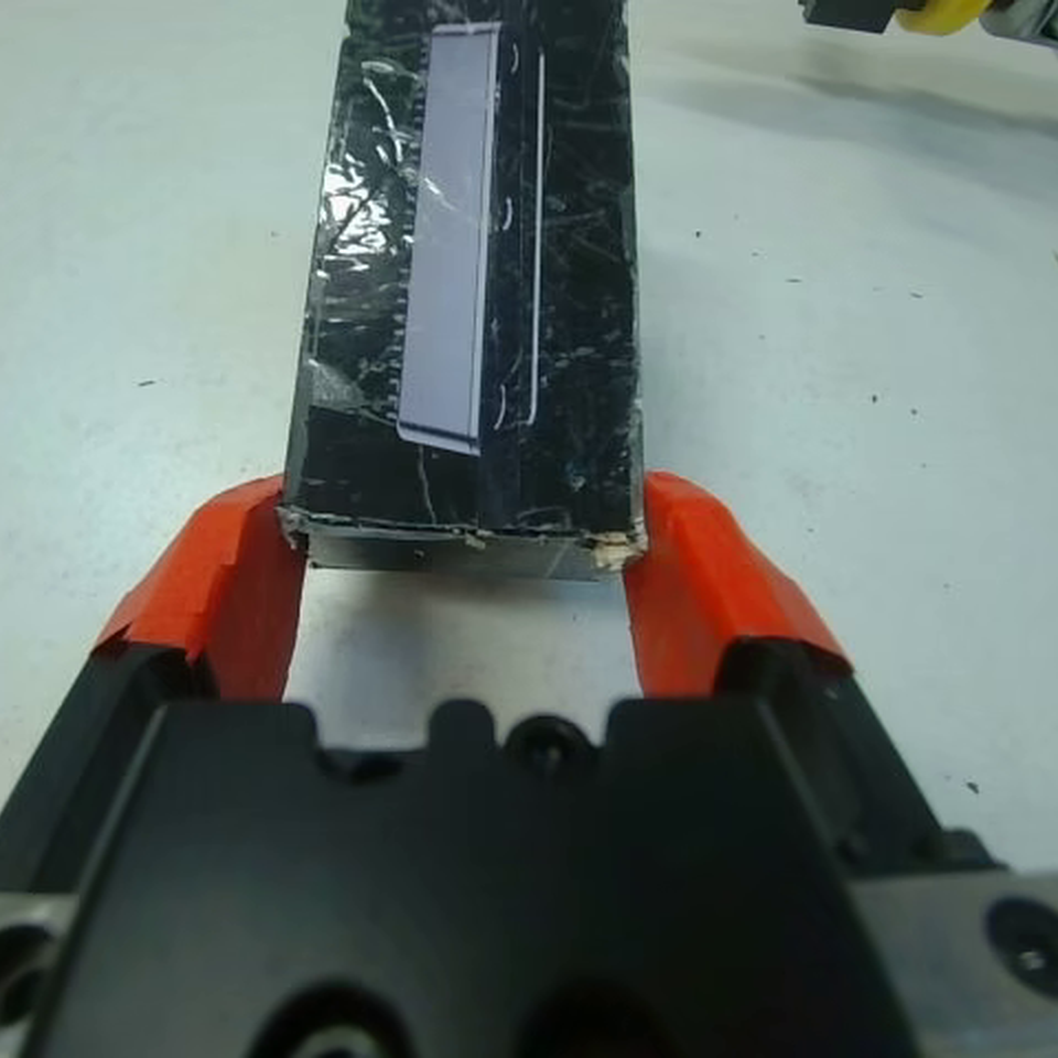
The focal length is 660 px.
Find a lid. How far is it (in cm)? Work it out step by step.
Pixel: (470, 289)
Edge pixels: (309, 284), (635, 284)
Size in the image = 635 - 309 = 326 px
Real size ≈ 5.6 cm
Distance from the camera = focal length · real size / size in the image = 660 · 5.6 / 326 = 11.3 cm
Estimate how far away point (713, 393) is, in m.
0.174
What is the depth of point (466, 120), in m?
0.121
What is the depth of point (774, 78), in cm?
27.0
